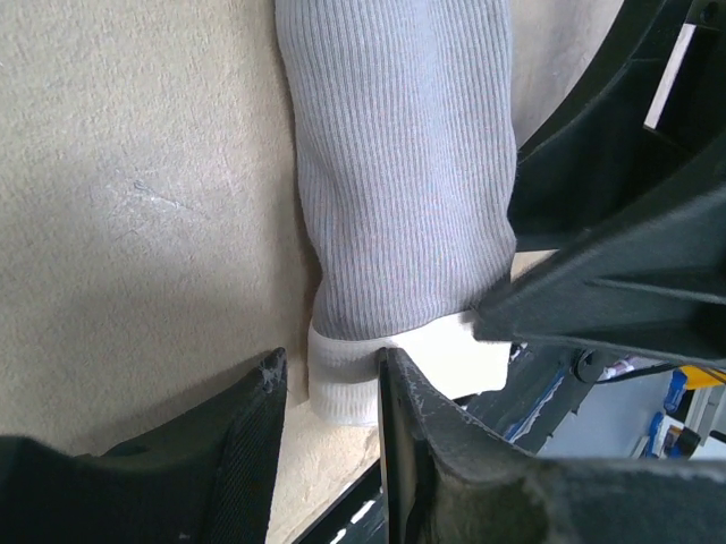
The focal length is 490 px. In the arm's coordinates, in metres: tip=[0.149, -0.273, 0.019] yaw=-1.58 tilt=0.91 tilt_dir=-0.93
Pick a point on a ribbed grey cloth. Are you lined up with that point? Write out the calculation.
Ribbed grey cloth: at (398, 62)
Spot straight below the gripper: (342, 359)
Error right in the picture ≈ 0.004 m
Error up in the picture ≈ 0.082 m
Picture right, in the arm's axes = (cos(yaw), sin(yaw)) = (cos(-1.58), sin(-1.58)) = (-0.009, -1.000)
Picture up, in the arm's axes = (-sin(yaw), cos(yaw)) = (1.000, -0.009)
Move = error right × picture right + error up × picture up = 0.004 × (-0.009, -1.000) + 0.082 × (1.000, -0.009) = (0.082, -0.005) m
Target = tip + move = (0.149, -0.273) + (0.082, -0.005) = (0.231, -0.278) m
Length of the move = √(0.082² + (-0.005)²) = 0.082 m
Lined up (within 0.02 m)? 0.082 ≥ 0.02, so no
